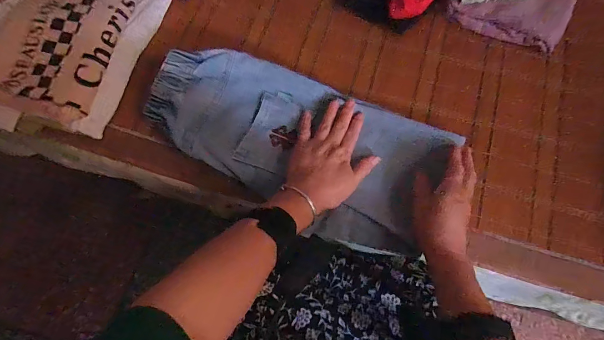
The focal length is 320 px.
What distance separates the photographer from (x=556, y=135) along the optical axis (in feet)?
1.618

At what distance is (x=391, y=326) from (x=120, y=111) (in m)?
0.511

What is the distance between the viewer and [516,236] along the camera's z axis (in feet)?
1.522

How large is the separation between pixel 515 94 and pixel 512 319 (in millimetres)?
589

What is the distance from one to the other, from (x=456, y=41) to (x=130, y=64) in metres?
0.549

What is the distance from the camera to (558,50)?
1.792ft

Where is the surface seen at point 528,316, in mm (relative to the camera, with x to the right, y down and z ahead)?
(550, 357, 782)

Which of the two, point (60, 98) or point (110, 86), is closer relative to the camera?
point (60, 98)

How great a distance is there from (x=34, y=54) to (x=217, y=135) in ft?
0.952

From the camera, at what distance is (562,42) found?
0.555 m

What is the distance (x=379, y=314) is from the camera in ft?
1.416

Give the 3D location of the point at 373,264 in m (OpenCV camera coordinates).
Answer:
(0.100, 0.133, 0.452)

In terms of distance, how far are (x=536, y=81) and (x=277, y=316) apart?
55.3 centimetres

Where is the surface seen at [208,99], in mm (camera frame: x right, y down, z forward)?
(-139, -105, 477)

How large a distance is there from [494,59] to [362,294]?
44.9cm

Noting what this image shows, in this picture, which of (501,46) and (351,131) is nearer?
(351,131)

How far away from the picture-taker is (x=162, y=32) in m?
0.559

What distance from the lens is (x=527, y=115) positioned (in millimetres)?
515

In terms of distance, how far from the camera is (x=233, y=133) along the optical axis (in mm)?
476

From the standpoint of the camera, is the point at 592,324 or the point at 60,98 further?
the point at 592,324

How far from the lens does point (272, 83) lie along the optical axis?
19.91 inches
